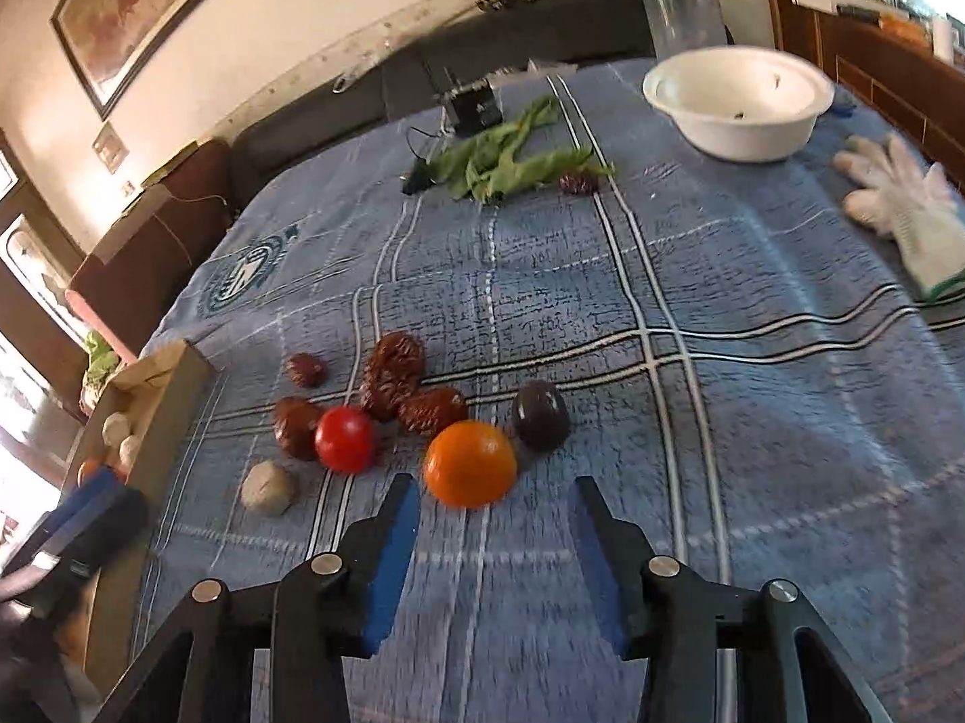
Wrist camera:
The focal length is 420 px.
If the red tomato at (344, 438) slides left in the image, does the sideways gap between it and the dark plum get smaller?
no
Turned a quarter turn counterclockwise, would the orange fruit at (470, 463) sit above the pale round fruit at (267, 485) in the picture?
yes
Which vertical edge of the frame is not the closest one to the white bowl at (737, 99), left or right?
left
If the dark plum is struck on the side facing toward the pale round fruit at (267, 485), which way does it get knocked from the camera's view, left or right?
right
